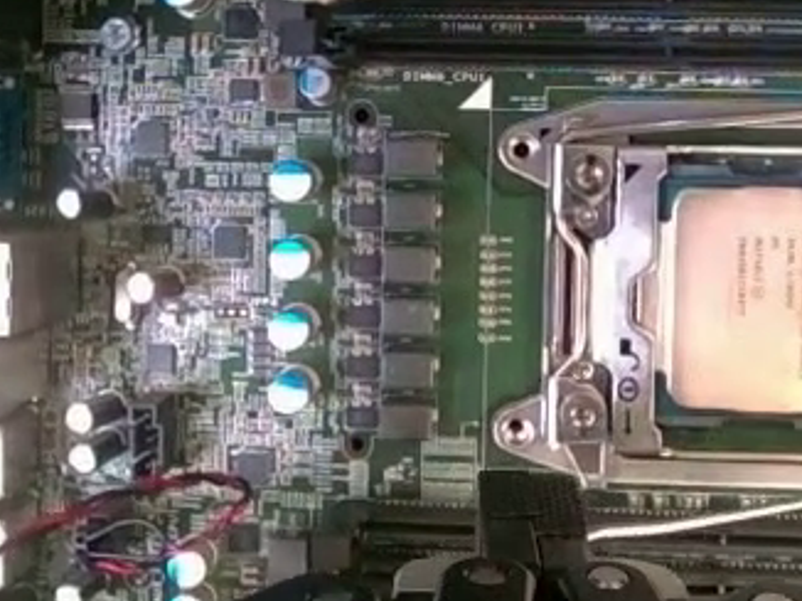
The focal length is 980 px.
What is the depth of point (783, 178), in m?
0.182
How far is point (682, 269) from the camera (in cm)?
18.3
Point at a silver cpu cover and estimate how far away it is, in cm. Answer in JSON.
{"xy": [758, 259], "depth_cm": 18.1}
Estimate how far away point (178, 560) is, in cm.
18.9
